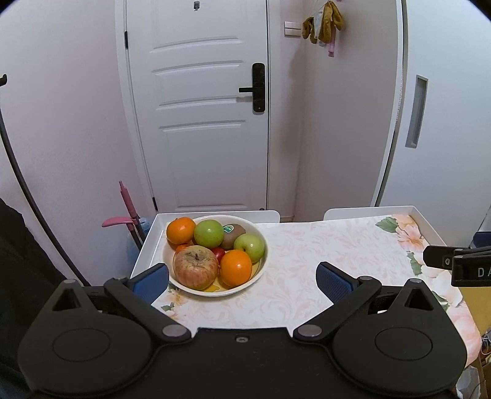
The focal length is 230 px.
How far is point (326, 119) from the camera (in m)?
0.86
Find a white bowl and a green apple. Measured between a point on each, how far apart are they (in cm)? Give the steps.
White bowl: pixel (168, 247), depth ≈ 41.6 cm
Green apple: pixel (249, 243), depth ≈ 39.1 cm
Gap across the image ≈ 15.4 cm
Depth gap = 41.6 - 39.1 = 2.5 cm
Total distance = √(gap across the image² + depth gap²) = √(15.4² + 2.5²) = 15.6 cm
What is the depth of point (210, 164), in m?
1.36
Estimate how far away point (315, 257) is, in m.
0.43
